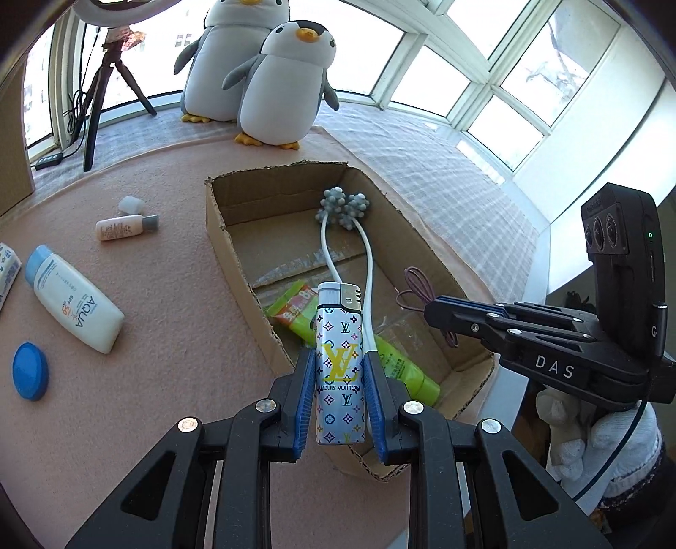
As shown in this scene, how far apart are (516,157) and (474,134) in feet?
0.927

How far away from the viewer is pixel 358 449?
176 mm

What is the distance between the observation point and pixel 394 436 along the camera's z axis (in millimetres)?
71

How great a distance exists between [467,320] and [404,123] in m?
0.856

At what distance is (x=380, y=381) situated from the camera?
0.097 m

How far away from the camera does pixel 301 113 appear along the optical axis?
314mm

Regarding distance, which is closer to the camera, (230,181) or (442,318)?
(442,318)

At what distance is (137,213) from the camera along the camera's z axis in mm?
209

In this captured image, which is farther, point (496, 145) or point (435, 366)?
point (496, 145)

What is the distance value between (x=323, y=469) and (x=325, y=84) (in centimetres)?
46.5

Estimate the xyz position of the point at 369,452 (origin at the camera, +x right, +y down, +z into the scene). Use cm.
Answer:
(2.4, 12.9, 17.4)

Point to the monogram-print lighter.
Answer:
(341, 371)

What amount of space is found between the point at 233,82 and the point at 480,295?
48.6cm

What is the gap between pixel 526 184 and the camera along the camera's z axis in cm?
106.1

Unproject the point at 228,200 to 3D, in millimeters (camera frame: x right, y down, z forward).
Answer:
(-104, -82, 219)

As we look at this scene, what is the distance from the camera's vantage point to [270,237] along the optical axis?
25.3 centimetres

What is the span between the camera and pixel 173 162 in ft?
0.879

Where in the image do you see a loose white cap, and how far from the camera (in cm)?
[132,204], 20.1 cm

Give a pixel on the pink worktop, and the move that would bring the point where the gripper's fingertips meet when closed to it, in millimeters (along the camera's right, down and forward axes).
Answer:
(178,337), offset (-127, 4, 44)

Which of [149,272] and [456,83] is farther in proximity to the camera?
[456,83]
